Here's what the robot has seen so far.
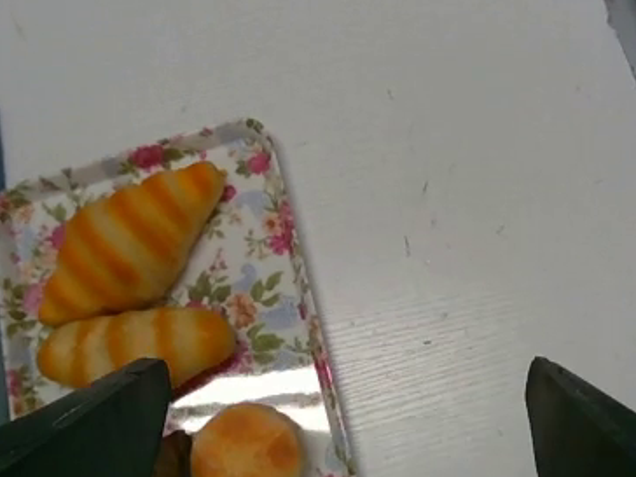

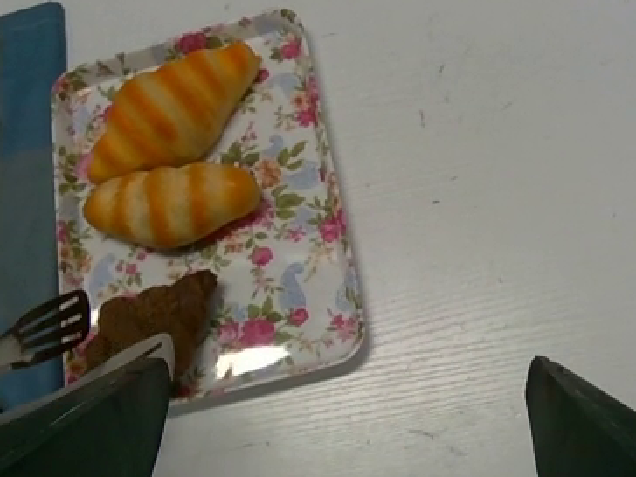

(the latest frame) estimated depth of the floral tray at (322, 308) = 47 centimetres.
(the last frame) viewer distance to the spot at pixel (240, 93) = 54 centimetres.
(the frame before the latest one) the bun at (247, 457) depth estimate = 40 centimetres.
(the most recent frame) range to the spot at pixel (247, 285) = 49 centimetres.
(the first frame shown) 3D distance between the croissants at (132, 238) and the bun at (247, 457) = 16 centimetres.
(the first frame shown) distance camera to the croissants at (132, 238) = 45 centimetres.
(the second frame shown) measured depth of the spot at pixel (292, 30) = 56 centimetres.
